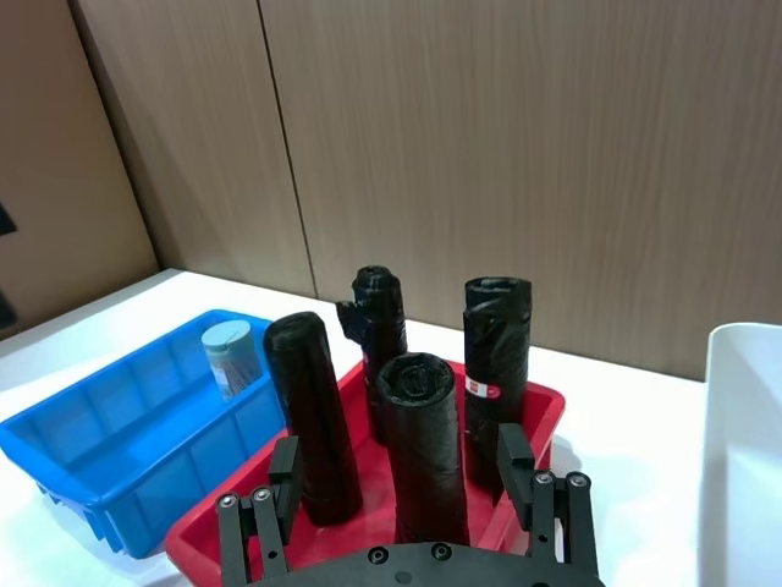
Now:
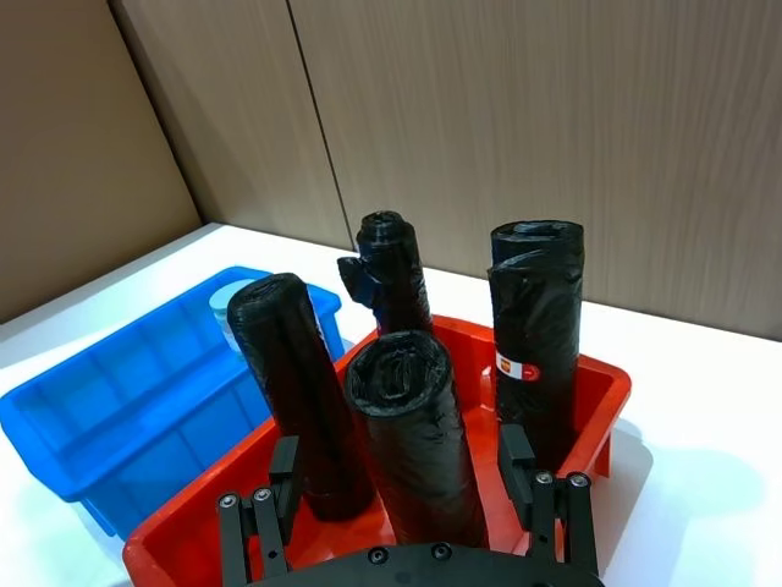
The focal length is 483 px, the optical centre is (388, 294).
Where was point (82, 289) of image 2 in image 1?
[36, 328]
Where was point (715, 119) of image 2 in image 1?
[616, 206]
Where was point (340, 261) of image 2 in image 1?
[338, 304]
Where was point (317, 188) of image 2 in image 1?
[286, 241]
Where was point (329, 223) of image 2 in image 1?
[294, 272]
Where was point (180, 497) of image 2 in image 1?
[206, 501]
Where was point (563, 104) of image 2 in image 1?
[506, 187]
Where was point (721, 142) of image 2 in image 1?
[621, 223]
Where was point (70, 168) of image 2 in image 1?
[36, 209]
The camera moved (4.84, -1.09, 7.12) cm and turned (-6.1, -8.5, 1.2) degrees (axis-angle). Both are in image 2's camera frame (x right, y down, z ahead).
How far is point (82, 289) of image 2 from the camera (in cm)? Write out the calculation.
In image 1: (36, 328)
Lens distortion: small
With the camera's turn undone = (36, 328) rotated by (6.1, 8.5, -1.2) degrees = (137, 282)
Shift in x = 137 - 82 = 55 px
Pixels from centre = 137 - 388 = -251 px
Depth = (focal length * move right - pixels from centre * move ahead) / shift = (483 * 4.84 - (-251) * 7.12) / 55 = (2337.72 - (-1787.12)) / 55 = 4124.84 / 55 = 75.0 cm
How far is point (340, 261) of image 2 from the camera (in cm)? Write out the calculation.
In image 1: (338, 304)
Lens distortion: small
With the camera's turn undone = (338, 304) rotated by (6.1, 8.5, -1.2) degrees = (410, 253)
Shift in x = 410 - 340 = 70 px
Pixels from centre = 410 - 388 = 22 px
Depth = (focal length * move right - pixels from centre * move ahead) / shift = (483 * 4.84 - 22 * 7.12) / 70 = (2337.72 - 156.64) / 70 = 2181.08 / 70 = 31.2 cm
